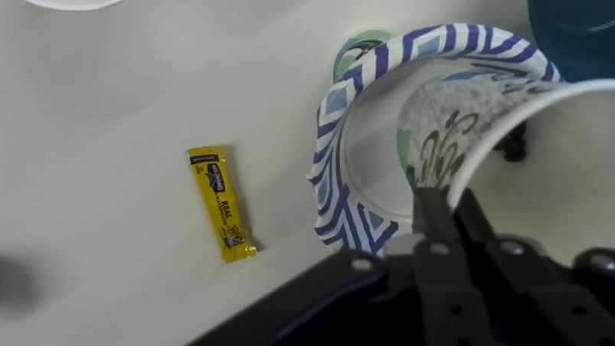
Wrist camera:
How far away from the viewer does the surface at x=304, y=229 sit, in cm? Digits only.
48.3
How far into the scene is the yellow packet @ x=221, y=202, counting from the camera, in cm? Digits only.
44.5
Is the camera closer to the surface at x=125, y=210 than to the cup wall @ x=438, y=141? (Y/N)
N
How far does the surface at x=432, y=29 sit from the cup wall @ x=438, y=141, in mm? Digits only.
89
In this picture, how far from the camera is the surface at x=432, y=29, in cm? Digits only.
25.3
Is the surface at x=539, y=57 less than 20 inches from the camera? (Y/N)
Y
